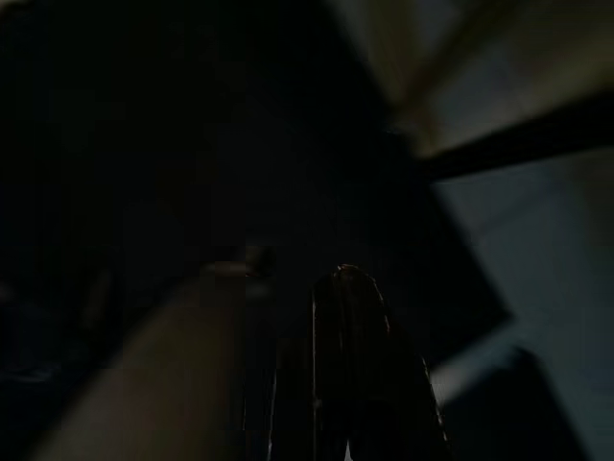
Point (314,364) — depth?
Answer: It's 7.2 cm away.
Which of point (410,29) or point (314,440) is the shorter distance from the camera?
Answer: It looks like point (314,440) is nearer.
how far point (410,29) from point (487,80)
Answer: My estimate is 18.6 cm.
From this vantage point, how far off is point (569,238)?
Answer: The camera is 76.1 cm from point (569,238).
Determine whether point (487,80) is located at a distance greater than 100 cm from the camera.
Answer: Nope.
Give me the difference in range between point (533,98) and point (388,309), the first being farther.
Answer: 69.5 cm, approximately.
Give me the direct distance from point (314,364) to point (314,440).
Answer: It's about 1.4 cm.
